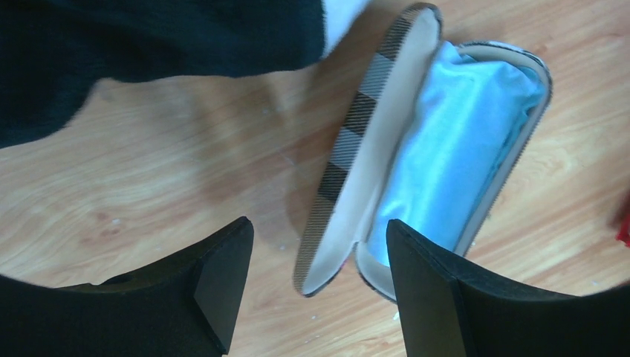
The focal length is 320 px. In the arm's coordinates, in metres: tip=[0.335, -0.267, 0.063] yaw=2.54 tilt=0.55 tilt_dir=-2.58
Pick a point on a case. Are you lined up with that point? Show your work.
Case: at (379, 117)
Where the gripper would land: (318, 220)
Offset right in the picture ≈ 0.025 m
Offset up in the picture ≈ 0.048 m
Picture right, in the arm's axes = (cos(yaw), sin(yaw)) = (cos(2.54), sin(2.54)) = (-0.824, 0.566)
Picture up, in the arm's axes = (-sin(yaw), cos(yaw)) = (-0.566, -0.824)
Move = offset right × picture right + offset up × picture up = 0.025 × (-0.824, 0.566) + 0.048 × (-0.566, -0.824) = (-0.048, -0.025) m
Target = tip + move = (0.335, -0.267) + (-0.048, -0.025) = (0.287, -0.292) m
Distance to move = √((-0.048)² + (-0.025)²) = 0.054 m
Lined up (within 0.02 m)? 0.054 ≥ 0.02, so no
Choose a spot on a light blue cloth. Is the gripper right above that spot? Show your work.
Light blue cloth: at (478, 98)
Where the gripper would land: (318, 220)
Offset right in the picture ≈ 0.083 m
Offset up in the picture ≈ 0.054 m
Picture right, in the arm's axes = (cos(yaw), sin(yaw)) = (cos(2.54), sin(2.54)) = (-0.824, 0.566)
Picture up, in the arm's axes = (-sin(yaw), cos(yaw)) = (-0.566, -0.824)
Move = offset right × picture right + offset up × picture up = 0.083 × (-0.824, 0.566) + 0.054 × (-0.566, -0.824) = (-0.099, 0.002) m
Target = tip + move = (0.335, -0.267) + (-0.099, 0.002) = (0.236, -0.265) m
Distance to move = √((-0.099)² + 0.002²) = 0.099 m
Lined up (within 0.02 m)? 0.099 ≥ 0.02, so no
